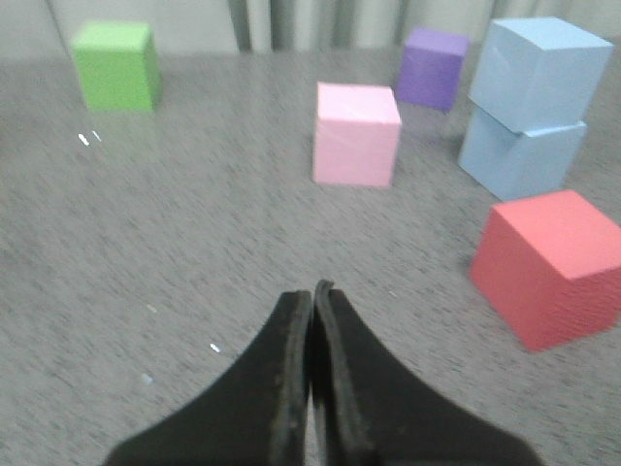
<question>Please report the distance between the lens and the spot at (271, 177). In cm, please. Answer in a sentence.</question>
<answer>Measured from the camera, the spot at (271, 177) is 39.5 centimetres away.</answer>
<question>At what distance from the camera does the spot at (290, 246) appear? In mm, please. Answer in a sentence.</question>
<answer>The distance from the camera to the spot at (290, 246) is 332 millimetres.</answer>
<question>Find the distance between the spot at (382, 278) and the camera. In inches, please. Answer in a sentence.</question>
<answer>The depth of the spot at (382, 278) is 12.2 inches.</answer>
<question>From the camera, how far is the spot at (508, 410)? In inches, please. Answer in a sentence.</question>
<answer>The camera is separated from the spot at (508, 410) by 9.6 inches.</answer>
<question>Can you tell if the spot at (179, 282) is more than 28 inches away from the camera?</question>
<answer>no</answer>
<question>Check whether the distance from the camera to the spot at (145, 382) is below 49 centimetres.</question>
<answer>yes</answer>
